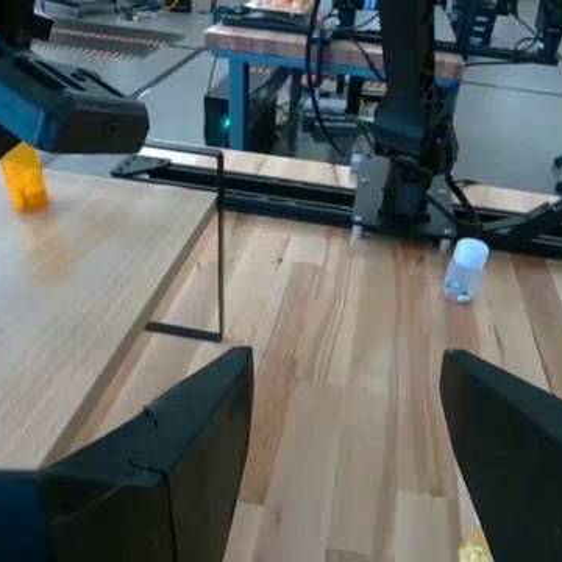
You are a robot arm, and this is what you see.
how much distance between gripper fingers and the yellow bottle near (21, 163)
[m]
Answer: ~0.300 m.
